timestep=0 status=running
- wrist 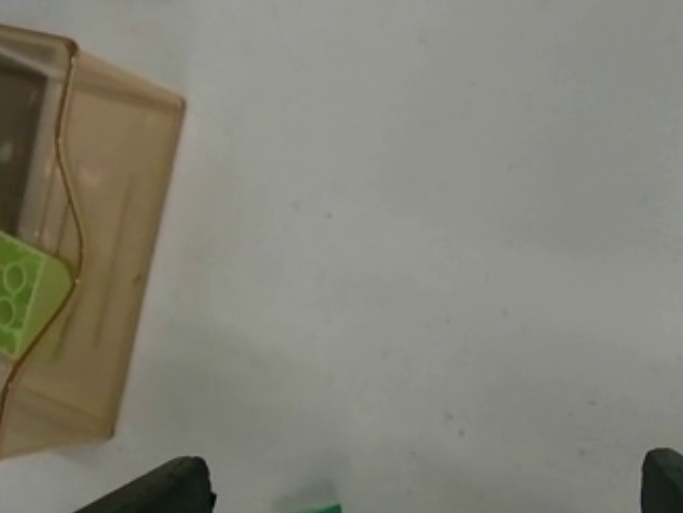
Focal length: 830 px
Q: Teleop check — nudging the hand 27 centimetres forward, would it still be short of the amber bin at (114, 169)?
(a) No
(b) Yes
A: a
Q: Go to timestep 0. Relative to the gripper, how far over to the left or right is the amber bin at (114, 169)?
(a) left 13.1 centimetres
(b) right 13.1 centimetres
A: a
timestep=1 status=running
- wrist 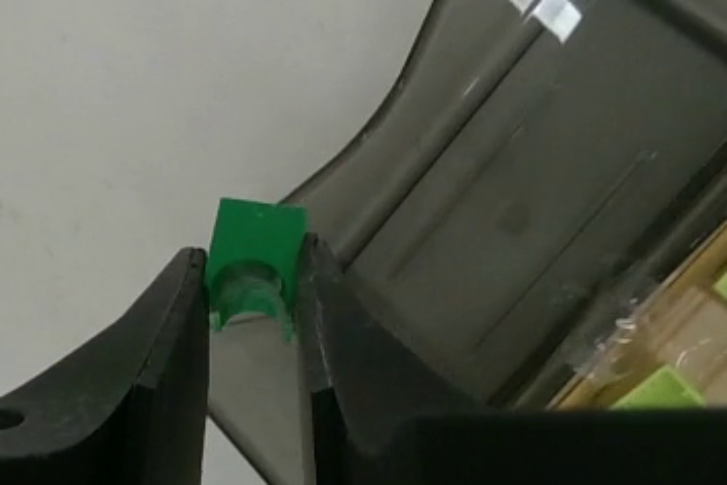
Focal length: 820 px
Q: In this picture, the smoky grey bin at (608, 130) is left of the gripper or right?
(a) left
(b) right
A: b
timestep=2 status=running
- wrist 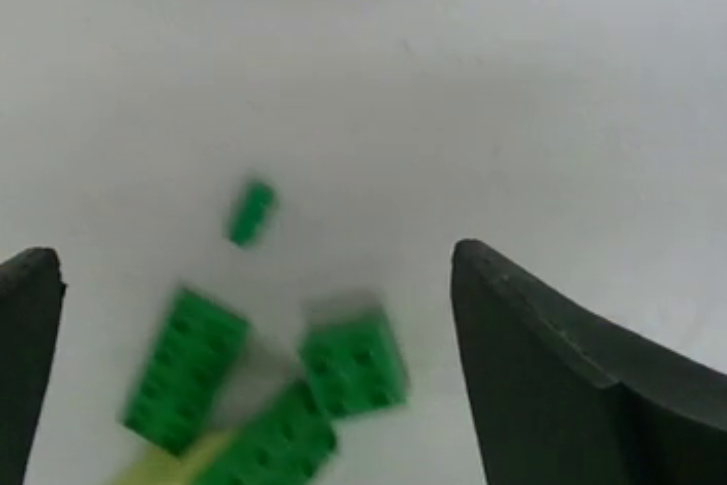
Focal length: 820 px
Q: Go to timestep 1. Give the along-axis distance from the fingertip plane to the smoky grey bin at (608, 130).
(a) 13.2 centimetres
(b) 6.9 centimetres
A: b
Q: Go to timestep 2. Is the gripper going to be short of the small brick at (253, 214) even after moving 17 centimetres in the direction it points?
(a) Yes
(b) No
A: b
